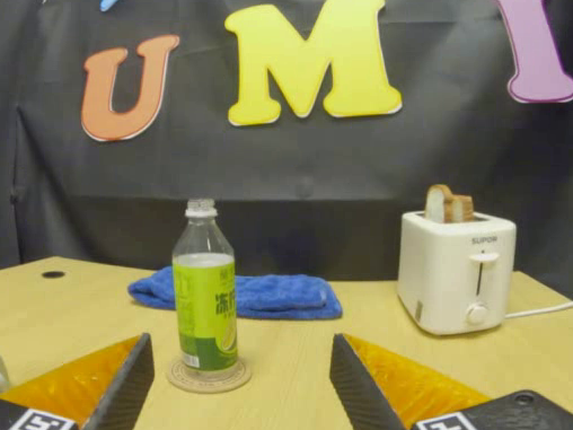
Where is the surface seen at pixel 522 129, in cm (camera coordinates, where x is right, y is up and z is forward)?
(43.5, 16.1, 54.0)

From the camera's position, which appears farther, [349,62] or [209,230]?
[349,62]

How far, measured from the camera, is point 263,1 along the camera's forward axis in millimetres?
709

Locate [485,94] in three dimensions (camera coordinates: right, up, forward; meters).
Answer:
(0.370, 0.235, 0.554)

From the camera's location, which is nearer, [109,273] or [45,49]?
[109,273]

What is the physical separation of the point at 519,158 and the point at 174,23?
87.8 cm

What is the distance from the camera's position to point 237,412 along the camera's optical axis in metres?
0.29

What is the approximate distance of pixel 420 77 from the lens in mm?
601

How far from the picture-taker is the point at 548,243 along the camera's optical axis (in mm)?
560

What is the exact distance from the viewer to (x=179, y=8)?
0.78 metres

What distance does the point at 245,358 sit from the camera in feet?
1.32

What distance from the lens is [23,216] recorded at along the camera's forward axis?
94.9cm

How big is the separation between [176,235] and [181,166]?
0.17 meters

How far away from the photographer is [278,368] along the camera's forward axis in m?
0.38

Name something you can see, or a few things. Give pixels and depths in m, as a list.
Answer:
- white toaster (456, 271): 0.400 m

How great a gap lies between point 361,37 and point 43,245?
1080mm

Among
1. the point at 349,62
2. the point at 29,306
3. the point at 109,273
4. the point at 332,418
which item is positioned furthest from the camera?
the point at 109,273

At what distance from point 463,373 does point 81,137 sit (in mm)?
1022
